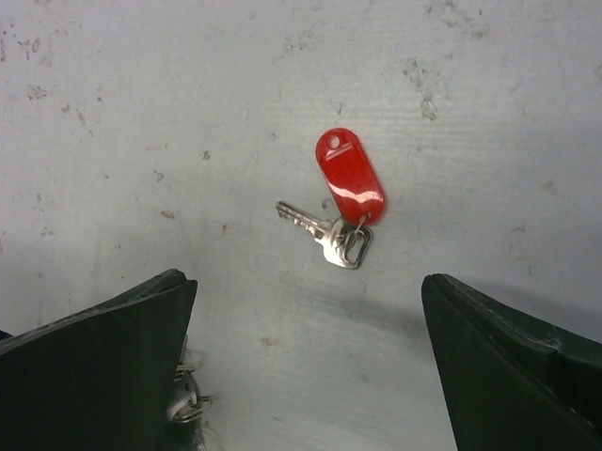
* **longest extent of the red-tagged key:** 4.9 cm
* **width of the red-tagged key in scene:** 2.2 cm
* **distance from camera to the red-tagged key:** 19.1 cm
